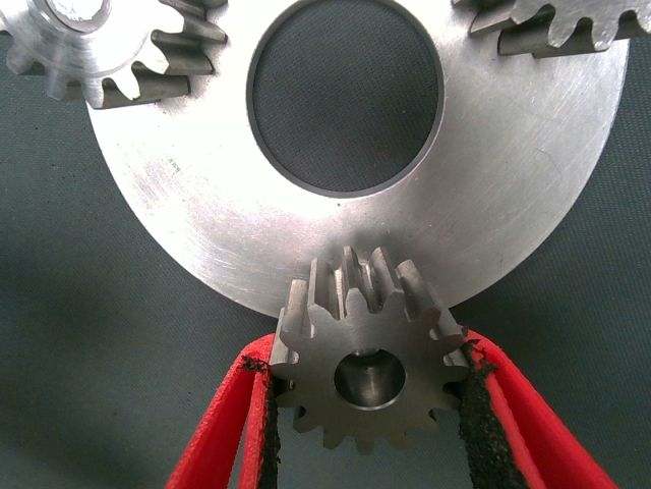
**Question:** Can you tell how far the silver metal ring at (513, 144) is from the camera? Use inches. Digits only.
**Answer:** 4.1

